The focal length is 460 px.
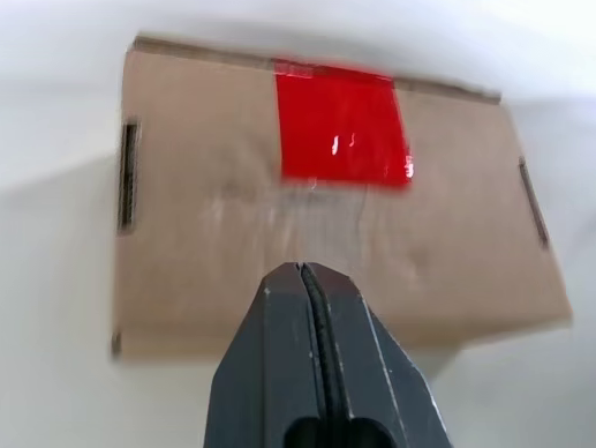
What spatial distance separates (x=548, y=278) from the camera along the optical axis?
138 millimetres

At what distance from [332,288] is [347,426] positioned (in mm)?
27

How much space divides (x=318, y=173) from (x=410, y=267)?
3.5cm

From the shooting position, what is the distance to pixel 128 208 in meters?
0.105

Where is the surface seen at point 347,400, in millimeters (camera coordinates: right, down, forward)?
(6, 22, 57)

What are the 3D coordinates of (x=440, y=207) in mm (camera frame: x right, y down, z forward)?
(40, -5, 131)

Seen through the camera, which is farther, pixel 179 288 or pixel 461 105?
pixel 461 105

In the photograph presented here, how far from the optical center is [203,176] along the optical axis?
11.1 cm

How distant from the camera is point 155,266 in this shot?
10.1cm

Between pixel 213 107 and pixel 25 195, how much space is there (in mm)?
77

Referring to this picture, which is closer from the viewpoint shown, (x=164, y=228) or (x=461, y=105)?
(x=164, y=228)

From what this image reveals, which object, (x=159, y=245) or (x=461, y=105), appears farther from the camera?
(x=461, y=105)

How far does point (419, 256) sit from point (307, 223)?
0.032 m

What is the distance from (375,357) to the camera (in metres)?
0.064

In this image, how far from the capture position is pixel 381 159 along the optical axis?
0.130 metres

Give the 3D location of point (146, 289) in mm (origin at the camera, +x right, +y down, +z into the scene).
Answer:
(-33, 14, 98)

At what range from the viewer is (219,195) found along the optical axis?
0.361 feet

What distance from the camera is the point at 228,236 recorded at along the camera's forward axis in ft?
0.352

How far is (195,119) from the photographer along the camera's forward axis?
11.6cm

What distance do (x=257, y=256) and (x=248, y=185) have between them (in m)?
0.018

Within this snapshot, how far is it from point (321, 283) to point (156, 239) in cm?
4.3
